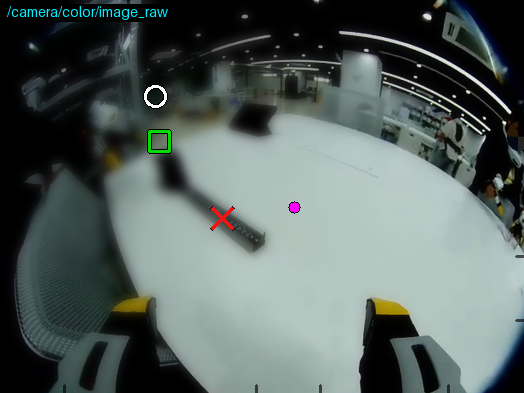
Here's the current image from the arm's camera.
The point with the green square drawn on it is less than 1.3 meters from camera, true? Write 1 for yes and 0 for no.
0
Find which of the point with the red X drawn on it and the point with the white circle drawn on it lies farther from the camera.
point with the white circle drawn on it
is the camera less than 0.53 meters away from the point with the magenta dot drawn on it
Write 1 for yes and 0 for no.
1
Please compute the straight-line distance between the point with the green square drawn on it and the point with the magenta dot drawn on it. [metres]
3.108
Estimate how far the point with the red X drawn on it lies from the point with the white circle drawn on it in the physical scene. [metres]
6.000
